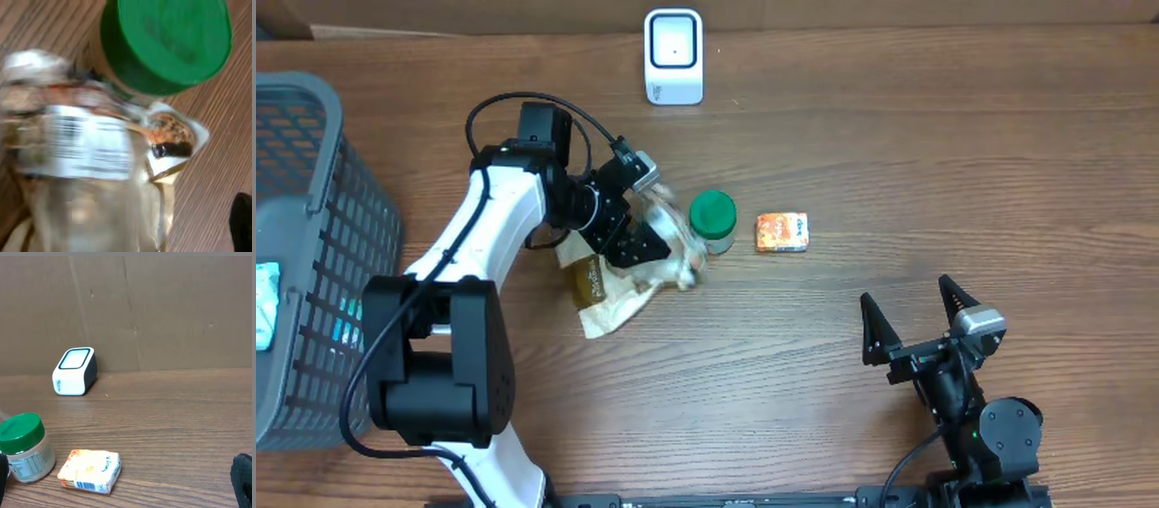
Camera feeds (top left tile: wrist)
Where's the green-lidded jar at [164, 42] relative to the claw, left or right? Right.
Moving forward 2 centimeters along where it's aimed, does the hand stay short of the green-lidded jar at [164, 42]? Yes.
